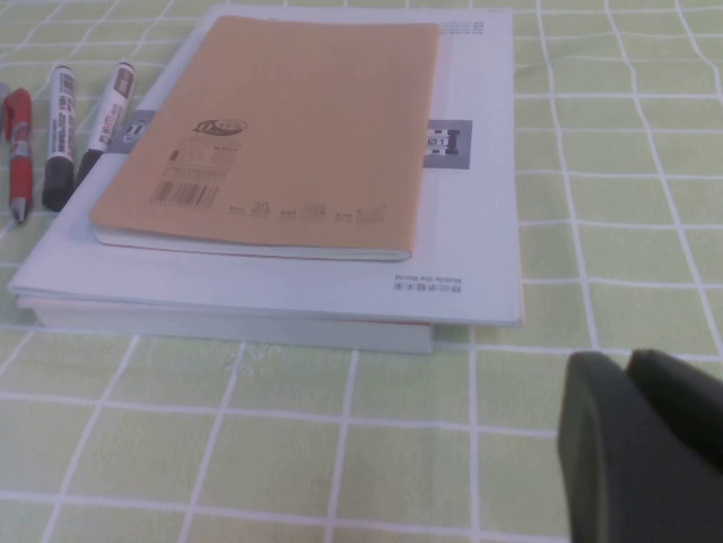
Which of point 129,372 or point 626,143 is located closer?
point 129,372

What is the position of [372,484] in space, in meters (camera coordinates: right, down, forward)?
(0.007, 0.072, 0.238)

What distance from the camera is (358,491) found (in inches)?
9.32

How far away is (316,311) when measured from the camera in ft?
0.89

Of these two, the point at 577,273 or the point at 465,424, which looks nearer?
the point at 465,424

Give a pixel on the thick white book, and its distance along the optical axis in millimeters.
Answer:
[339,296], 275 millimeters

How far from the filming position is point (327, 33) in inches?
16.96

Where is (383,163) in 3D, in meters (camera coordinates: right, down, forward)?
(0.015, -0.056, 0.329)

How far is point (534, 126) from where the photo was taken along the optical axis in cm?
39.1

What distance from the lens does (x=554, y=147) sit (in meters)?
0.38

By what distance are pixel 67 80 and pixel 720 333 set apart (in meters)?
0.41

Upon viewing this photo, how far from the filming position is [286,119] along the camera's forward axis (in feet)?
1.18

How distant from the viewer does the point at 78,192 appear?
1.106 ft

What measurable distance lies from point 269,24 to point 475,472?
0.32m

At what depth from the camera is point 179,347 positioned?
0.29 metres

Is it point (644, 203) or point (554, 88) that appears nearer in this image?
point (644, 203)

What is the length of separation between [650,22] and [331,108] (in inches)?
10.07

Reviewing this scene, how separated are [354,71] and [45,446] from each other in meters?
0.26
